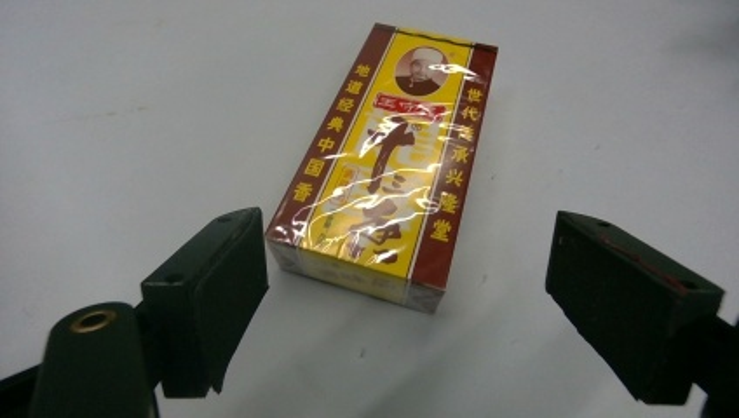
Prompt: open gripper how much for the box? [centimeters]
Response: 5.8

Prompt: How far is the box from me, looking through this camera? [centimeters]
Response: 12.0

